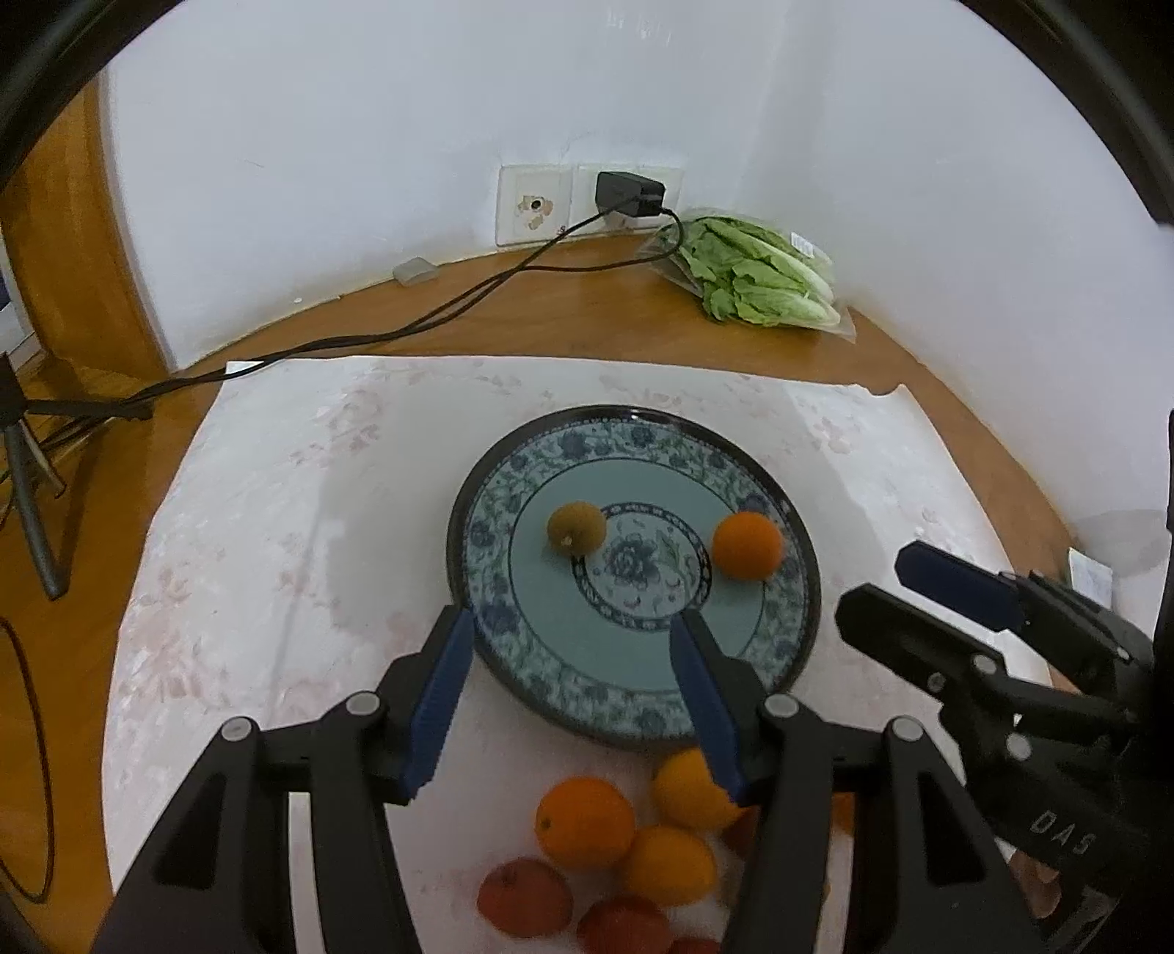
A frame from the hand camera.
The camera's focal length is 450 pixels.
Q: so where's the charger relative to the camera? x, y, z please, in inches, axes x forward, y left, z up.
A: (14.9, -2.5, 12.2)
